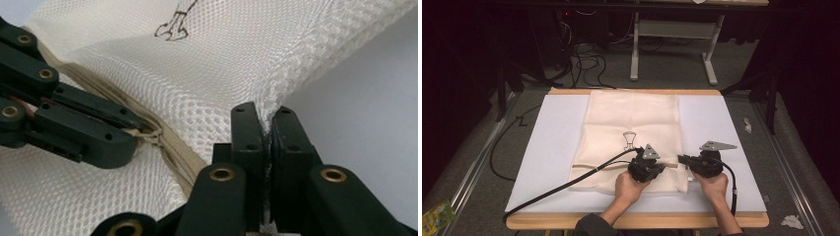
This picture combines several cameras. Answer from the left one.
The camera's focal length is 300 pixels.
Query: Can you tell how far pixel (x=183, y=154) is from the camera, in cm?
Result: Around 11.2 cm.
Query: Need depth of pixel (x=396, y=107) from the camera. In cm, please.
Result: It's roughly 15.5 cm from the lens.
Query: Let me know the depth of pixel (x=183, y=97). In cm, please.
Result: Maybe 13.0 cm.
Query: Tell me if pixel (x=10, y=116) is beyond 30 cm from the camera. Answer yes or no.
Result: no
